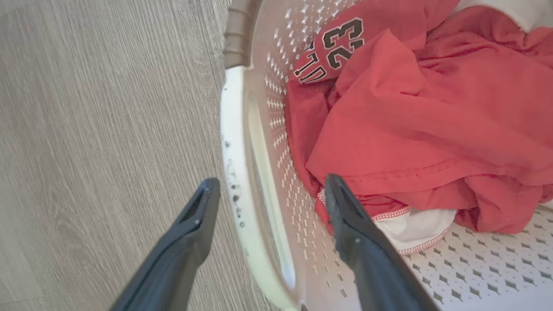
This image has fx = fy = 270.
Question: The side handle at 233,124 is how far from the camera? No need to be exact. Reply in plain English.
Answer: That's 0.11 m.

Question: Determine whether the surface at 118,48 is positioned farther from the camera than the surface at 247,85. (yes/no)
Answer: yes

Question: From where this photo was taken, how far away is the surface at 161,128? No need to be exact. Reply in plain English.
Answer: Its depth is about 0.27 m.

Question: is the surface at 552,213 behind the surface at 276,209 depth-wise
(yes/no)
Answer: yes

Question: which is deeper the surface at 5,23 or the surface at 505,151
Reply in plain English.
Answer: I think the surface at 5,23.

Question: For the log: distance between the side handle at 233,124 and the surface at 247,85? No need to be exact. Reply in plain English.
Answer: My estimate is 0.02 m.

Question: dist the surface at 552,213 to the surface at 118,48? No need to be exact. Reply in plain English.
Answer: The distance is about 0.42 m.

